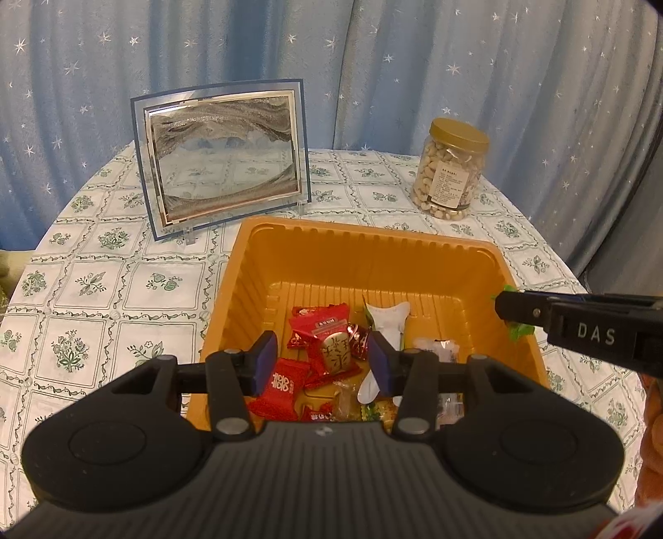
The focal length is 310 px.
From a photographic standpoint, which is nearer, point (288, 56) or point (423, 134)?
point (288, 56)

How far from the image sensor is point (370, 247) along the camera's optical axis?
0.980ft

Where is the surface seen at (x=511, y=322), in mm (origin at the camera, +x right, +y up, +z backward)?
(124, -40, -174)

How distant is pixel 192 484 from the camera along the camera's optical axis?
1.60 inches

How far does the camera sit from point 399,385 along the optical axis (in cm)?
9.6

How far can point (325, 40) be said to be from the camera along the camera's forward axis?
44.9cm

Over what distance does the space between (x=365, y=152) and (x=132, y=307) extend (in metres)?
0.521

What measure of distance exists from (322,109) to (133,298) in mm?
473

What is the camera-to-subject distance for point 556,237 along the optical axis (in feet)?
3.361

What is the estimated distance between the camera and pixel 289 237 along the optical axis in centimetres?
29.4

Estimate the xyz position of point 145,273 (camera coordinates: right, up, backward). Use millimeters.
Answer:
(-197, -13, -304)

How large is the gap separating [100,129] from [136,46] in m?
0.202

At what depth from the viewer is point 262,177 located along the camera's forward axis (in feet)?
1.237

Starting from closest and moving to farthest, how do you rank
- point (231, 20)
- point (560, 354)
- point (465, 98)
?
point (560, 354), point (231, 20), point (465, 98)

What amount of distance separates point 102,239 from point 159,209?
105 mm

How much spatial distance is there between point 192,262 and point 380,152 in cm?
46.0

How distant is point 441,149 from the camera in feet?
1.311

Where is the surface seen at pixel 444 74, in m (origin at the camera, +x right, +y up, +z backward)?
(0.263, 0.407, -0.542)

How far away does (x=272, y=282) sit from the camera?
1.035 feet

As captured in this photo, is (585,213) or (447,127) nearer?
(447,127)

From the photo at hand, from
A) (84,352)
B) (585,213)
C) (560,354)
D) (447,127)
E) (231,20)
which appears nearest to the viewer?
(84,352)

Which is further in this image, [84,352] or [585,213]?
[585,213]

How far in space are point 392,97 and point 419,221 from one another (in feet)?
1.157
